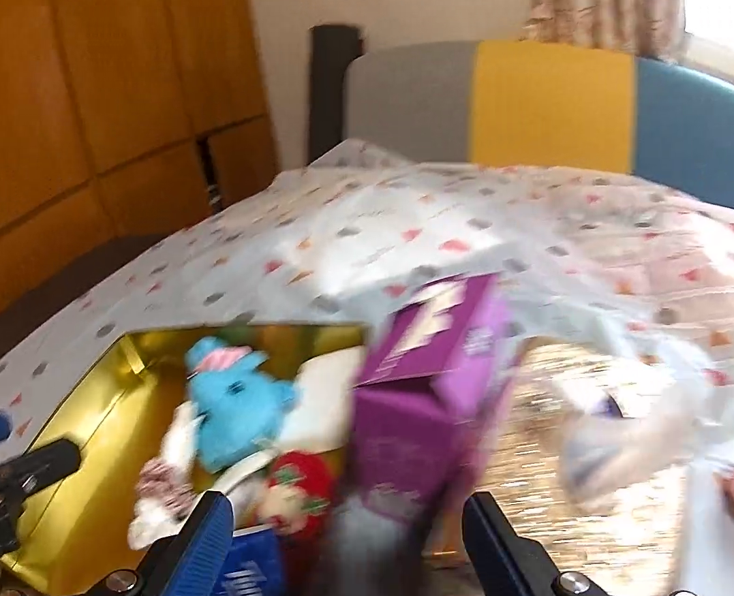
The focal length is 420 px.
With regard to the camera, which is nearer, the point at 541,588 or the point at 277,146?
the point at 541,588

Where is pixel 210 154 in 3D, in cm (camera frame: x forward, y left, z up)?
(134.5, 53.3, 52.6)

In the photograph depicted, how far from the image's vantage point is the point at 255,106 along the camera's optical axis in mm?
1488

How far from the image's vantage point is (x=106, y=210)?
104.8 cm

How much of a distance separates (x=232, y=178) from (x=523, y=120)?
101.9 cm

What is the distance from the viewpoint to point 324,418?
0.295 metres

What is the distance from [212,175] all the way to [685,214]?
54.33 inches

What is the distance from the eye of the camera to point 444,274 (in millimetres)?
537

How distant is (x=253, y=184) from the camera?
1552 mm

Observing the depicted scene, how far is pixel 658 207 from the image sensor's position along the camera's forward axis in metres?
0.631

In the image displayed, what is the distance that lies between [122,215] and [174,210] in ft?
0.662

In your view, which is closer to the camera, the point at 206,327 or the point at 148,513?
the point at 148,513

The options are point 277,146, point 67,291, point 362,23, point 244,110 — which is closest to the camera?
point 67,291

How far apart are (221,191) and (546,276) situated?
1.209m

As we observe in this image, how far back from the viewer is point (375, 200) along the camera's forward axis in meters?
0.688

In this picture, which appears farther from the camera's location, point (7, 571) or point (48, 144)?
point (48, 144)

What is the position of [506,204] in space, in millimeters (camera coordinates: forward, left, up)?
(755, -262, 185)

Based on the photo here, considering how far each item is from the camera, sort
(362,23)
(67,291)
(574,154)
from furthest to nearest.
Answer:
(362,23) > (574,154) > (67,291)

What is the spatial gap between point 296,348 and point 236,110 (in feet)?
4.426

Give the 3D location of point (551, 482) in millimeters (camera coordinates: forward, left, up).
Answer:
(160, -84, -78)

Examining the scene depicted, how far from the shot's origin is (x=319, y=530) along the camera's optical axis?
23.1 centimetres

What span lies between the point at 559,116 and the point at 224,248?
2.525ft

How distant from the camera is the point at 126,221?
111.4 centimetres
